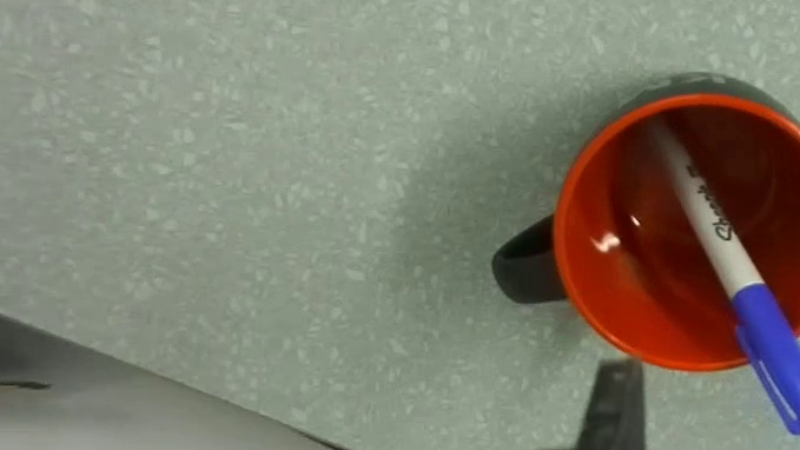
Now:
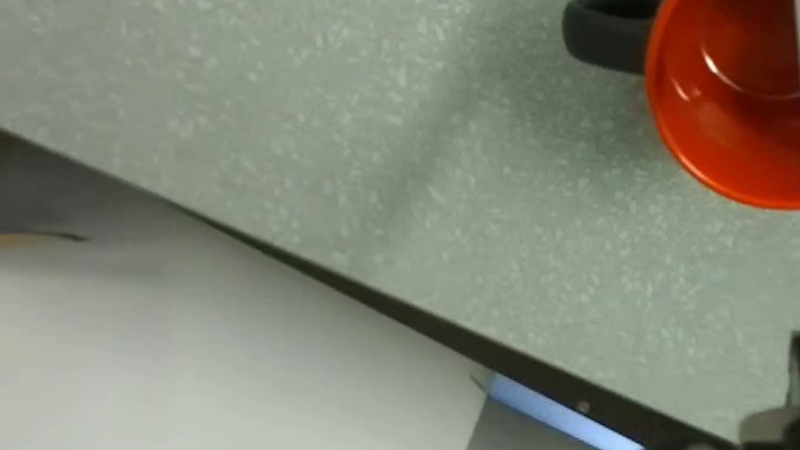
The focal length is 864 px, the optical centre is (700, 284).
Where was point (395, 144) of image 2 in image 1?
[355, 299]
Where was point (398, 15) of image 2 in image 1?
[359, 175]
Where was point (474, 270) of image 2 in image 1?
[436, 422]
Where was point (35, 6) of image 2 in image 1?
out of view
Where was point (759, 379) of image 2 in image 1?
out of view
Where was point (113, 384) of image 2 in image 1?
out of view
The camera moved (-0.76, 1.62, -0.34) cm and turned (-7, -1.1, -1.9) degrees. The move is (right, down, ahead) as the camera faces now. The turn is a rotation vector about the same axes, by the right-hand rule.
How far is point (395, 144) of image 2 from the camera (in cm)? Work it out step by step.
Same point in image 1: (355, 299)
Lens distortion: small
With the camera's turn undone = (355, 299) rotated by (7, 1.1, 1.9) degrees = (373, 182)
Parallax in y = 182 - 144 = 38 px
Pixels from centre = 182 - 284 = -102 px
Depth = (focal length × move down - pixels from centre × move ahead) / parallax = (864 × 1.62 - (-102) × (-0.34)) / 38 = (1399.68 - 34.68) / 38 = 1365 / 38 = 35.9 cm
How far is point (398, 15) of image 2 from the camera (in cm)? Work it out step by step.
Same point in image 1: (359, 175)
Lens distortion: small
With the camera's turn undone = (359, 175) rotated by (7, 1.1, 1.9) degrees = (376, 55)
Parallax in y = 55 - 15 = 40 px
Pixels from centre = 55 - 284 = -229 px
Depth = (focal length × move down - pixels from centre × move ahead) / parallax = (864 × 1.62 - (-229) × (-0.34)) / 40 = (1399.68 - 77.86) / 40 = 1321.82 / 40 = 33.0 cm
